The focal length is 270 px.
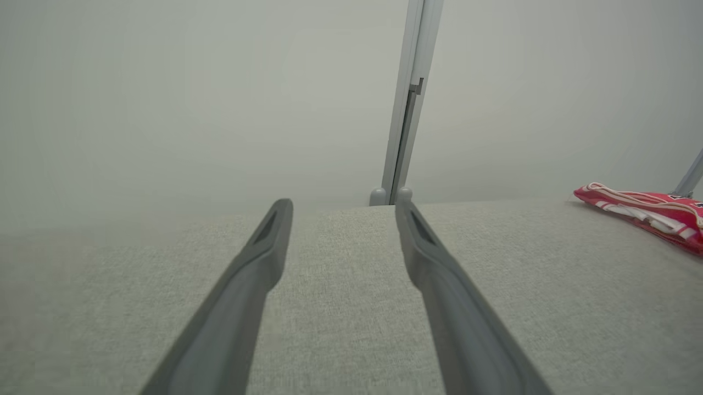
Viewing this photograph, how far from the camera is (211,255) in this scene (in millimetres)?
257

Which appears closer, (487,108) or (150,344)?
(150,344)

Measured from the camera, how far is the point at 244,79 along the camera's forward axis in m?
0.498

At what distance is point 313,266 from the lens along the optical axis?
9.83 inches

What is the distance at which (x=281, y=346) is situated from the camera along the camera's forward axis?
0.178m

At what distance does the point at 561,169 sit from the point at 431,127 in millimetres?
440

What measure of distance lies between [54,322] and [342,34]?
0.535 m

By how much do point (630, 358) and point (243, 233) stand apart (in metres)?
0.348

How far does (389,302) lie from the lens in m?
0.215

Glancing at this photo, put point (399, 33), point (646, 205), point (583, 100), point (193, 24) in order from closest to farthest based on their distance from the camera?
1. point (646, 205)
2. point (193, 24)
3. point (399, 33)
4. point (583, 100)

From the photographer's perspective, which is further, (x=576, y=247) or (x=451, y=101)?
(x=451, y=101)

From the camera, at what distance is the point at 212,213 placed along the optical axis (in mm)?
610

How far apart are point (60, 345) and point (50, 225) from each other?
0.604 meters

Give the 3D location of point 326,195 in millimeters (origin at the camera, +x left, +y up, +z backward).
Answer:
(59, -13, -647)

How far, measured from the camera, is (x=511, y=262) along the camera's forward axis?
267 millimetres

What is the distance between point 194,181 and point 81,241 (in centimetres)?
31.3

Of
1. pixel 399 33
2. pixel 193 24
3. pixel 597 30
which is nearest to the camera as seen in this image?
pixel 193 24

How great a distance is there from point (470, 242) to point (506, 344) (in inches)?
10.33

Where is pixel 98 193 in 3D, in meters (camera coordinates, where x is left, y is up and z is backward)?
(0.530, -0.008, -0.544)

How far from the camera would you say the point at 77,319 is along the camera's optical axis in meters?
0.187

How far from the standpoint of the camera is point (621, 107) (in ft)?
2.247

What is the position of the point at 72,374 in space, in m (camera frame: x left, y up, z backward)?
(0.171, -0.114, -0.152)

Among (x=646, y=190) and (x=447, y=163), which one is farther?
(x=646, y=190)
